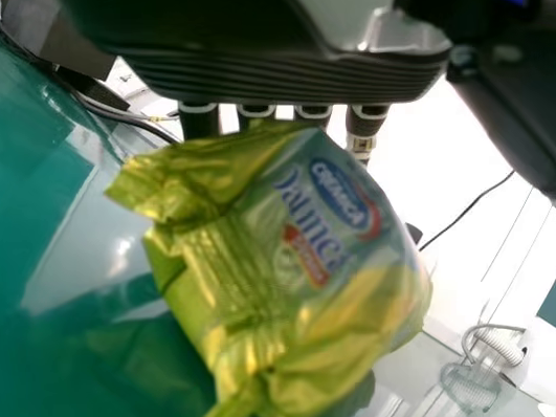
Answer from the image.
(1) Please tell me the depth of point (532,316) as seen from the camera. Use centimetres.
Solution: about 50.0 centimetres
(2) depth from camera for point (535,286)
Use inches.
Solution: about 20.0 inches
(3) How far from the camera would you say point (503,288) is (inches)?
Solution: about 20.5 inches
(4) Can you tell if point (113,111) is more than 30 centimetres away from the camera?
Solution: yes
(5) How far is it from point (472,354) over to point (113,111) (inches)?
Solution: about 23.3 inches
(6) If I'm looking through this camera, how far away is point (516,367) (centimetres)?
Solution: about 45.2 centimetres
